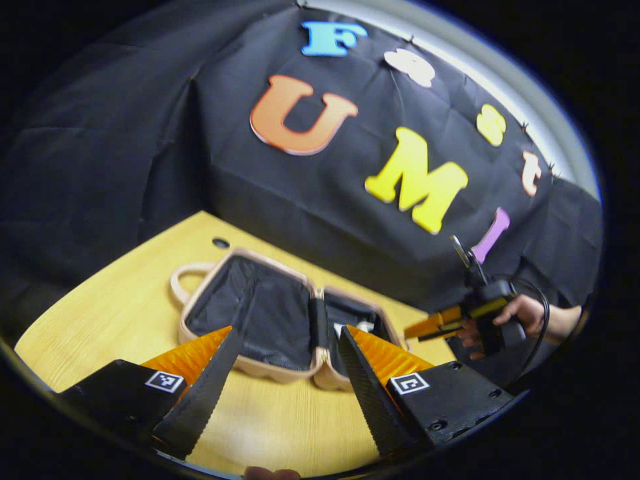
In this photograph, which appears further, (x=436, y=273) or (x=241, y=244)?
(x=436, y=273)

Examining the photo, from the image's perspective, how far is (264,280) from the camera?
0.381 metres

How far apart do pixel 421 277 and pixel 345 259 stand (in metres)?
0.332

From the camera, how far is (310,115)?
1.635 feet

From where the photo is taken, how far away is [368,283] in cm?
73.7

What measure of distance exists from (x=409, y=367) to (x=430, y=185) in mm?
672

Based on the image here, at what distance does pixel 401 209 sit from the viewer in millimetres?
634

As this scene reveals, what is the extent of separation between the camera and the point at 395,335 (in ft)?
1.395

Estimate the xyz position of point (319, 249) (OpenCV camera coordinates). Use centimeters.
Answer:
(-0.1, 3.5, 66.5)

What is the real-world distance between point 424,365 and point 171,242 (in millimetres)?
462

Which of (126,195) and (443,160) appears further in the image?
(443,160)

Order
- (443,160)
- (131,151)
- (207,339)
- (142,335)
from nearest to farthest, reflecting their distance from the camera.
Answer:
1. (207,339)
2. (142,335)
3. (131,151)
4. (443,160)

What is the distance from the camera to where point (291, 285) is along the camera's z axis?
1.354ft

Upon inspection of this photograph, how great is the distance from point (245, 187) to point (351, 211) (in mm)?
320

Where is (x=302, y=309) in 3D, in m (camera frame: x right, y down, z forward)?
(-0.030, 0.144, 0.365)

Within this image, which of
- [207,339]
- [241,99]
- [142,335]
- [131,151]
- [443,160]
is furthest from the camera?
[443,160]

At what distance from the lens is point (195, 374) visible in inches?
2.62

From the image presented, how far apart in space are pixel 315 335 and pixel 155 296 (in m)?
0.260

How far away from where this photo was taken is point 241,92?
1.445 feet

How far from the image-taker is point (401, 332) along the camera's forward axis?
0.601m

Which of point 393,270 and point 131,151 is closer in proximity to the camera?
point 131,151

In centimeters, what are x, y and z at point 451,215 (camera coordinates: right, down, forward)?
(47.5, -10.2, 65.3)

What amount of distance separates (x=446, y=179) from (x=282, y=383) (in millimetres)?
763
